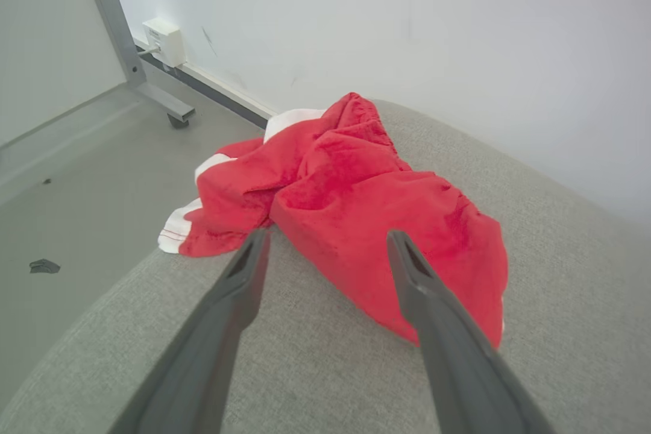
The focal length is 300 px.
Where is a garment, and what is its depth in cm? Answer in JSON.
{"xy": [366, 204], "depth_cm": 18.2}
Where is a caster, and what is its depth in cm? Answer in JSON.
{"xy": [178, 123], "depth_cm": 76.7}
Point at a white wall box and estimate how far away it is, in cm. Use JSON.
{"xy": [163, 39], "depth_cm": 73.2}
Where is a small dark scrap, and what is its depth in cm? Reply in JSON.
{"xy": [44, 265], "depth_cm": 52.9}
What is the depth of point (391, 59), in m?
0.49
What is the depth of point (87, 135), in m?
0.74
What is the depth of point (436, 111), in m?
0.50
